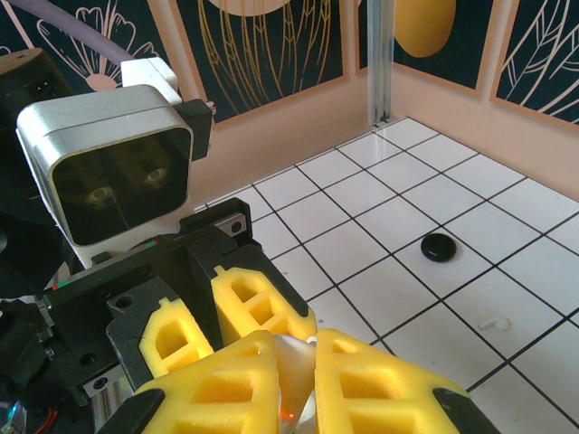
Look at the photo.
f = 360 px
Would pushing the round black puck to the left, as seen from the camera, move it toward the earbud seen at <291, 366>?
yes
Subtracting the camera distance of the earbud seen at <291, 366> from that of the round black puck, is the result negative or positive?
positive
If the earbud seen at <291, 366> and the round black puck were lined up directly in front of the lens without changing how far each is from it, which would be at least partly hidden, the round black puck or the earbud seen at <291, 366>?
the round black puck
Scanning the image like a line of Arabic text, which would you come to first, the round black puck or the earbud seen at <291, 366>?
the round black puck
